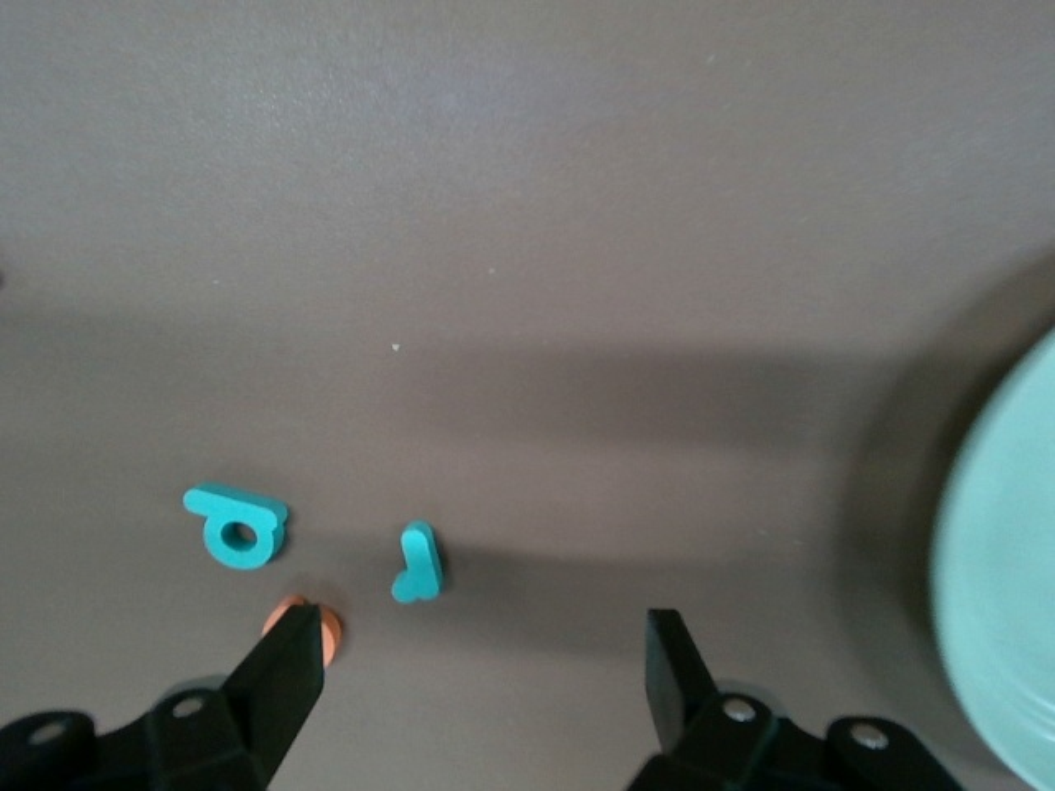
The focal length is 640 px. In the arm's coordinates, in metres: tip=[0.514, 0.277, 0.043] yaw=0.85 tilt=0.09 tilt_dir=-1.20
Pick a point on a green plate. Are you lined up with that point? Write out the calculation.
Green plate: pixel (994, 539)
Spot straight below the gripper: (504, 544)
Offset right in the image ~ 0.156 m
Offset up in the image ~ 0.005 m
Image right, in the arm's axes = (cos(yaw), sin(yaw)) = (cos(0.85), sin(0.85)) = (0.660, 0.751)
Image up, in the arm's axes = (-sin(yaw), cos(yaw)) = (-0.751, 0.660)
Move = offset right * image right + offset up * image up = 0.156 * (0.660, 0.751) + 0.005 * (-0.751, 0.660) = (0.099, 0.120) m
Target = tip + move = (0.514, 0.277) + (0.099, 0.120) = (0.613, 0.397) m
Length of the move = sqrt(0.099**2 + 0.120**2) = 0.156 m
Lined up (within 0.02 m)? 0.156 >= 0.02, so no
